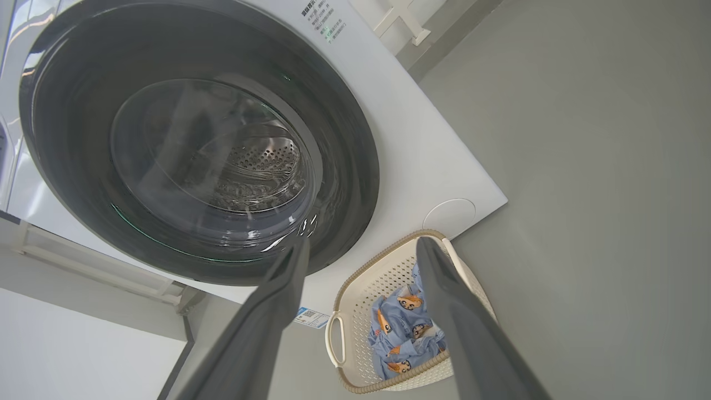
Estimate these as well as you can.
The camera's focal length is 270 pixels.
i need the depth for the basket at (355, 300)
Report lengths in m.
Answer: 0.574 m
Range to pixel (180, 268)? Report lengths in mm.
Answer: 477 mm
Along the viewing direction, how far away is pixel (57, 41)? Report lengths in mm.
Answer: 259 mm
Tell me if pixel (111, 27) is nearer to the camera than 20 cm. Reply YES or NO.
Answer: NO
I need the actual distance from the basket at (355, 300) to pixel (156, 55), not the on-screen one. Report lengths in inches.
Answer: 20.3 in
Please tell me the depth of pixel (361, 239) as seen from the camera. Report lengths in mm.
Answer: 531 mm
